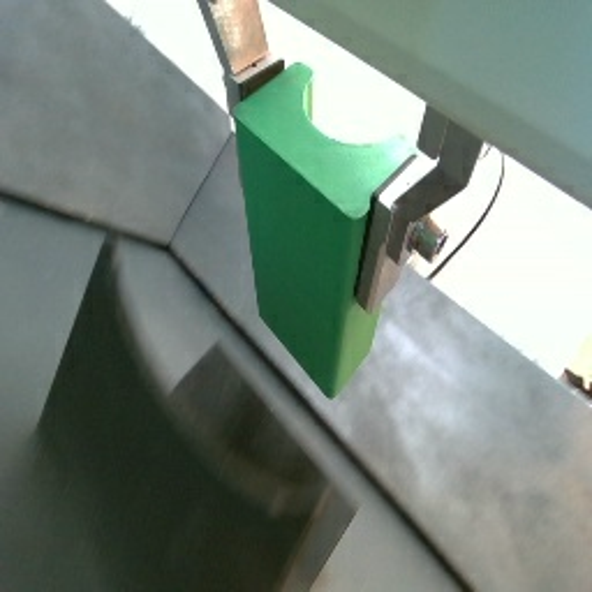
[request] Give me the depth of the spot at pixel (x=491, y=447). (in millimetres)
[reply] 328 millimetres
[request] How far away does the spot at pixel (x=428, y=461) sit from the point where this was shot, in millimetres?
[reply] 320 millimetres
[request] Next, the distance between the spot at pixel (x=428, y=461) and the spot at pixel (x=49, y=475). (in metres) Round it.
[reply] 0.29 metres
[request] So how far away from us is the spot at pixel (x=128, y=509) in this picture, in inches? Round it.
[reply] 5 inches
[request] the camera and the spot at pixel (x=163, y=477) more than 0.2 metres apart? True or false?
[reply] false
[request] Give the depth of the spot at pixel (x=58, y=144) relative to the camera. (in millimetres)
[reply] 343 millimetres
